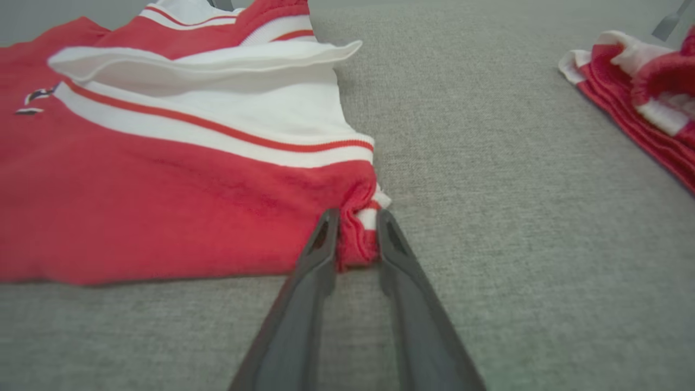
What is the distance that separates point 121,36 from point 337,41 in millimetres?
156

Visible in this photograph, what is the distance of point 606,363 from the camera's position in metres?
0.07

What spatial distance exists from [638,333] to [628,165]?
7.5 centimetres

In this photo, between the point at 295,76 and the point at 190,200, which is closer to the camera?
the point at 190,200

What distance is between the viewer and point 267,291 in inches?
3.47

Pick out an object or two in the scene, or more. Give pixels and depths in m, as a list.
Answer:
- garment [163, 189]: 0.101 m

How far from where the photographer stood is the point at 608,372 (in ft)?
0.24

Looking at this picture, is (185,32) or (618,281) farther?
(185,32)

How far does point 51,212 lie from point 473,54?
230 millimetres

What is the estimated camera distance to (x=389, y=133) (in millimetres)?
129

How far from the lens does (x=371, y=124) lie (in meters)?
0.13

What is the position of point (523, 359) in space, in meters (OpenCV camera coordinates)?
(0.051, 0.048, 0.075)

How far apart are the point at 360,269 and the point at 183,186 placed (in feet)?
0.24

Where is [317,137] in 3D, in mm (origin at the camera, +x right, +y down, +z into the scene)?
(-12, -23, 111)

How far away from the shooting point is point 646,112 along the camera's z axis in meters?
0.12

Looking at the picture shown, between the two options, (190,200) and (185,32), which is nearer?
(190,200)

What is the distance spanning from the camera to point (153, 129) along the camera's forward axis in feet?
0.36

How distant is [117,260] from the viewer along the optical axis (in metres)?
0.09
